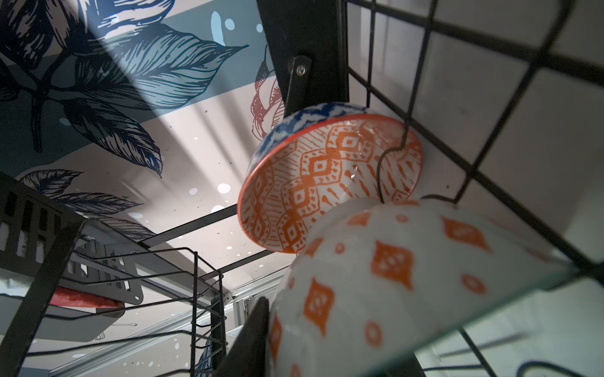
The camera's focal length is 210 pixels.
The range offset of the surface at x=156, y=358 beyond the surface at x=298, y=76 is 491 millimeters.
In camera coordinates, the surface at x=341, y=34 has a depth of 130 millimeters.
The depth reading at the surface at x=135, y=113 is 265 millimeters.
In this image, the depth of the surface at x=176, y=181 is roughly 349 millimeters.
